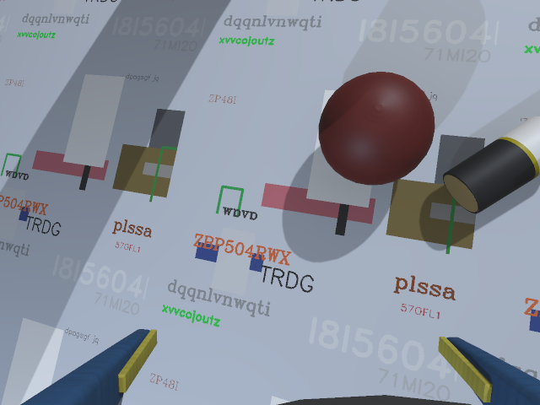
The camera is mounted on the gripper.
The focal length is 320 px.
The battery at (497, 168) to the ball at (376, 128), how far (centimetres)? Leave out the unit.
6.6

Can you tell how far the surface at (332, 348) is from the camera (centimetres)? Leave out the unit.
18.3

Work out whether the surface at (329, 319) or the ball at (376, 128) is the more distant one.
surface at (329, 319)

